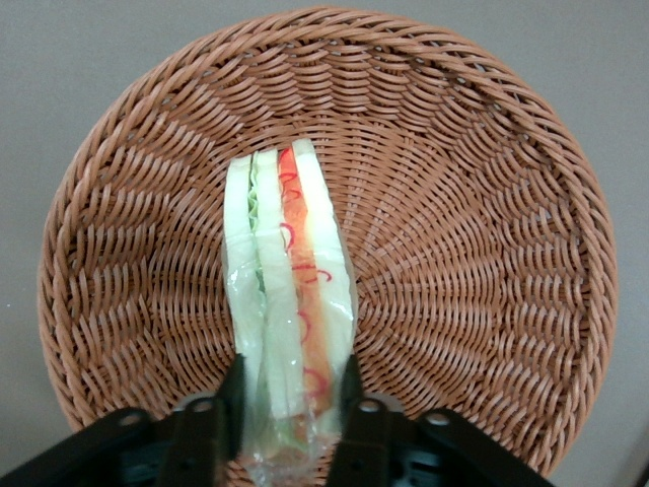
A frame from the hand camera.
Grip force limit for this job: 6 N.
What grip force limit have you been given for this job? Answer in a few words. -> 6 N
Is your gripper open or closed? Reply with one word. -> Open
Which is at less depth: the sandwich at (289, 283) or the spot at pixel (429, 40)? -> The sandwich at (289, 283).
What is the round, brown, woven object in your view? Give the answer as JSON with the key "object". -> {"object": "wicker basket"}
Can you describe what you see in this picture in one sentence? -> A sandwich-like item in clear wrapping sits between my two black gripper fingers, over a round brown wicker basket on a grey surface.
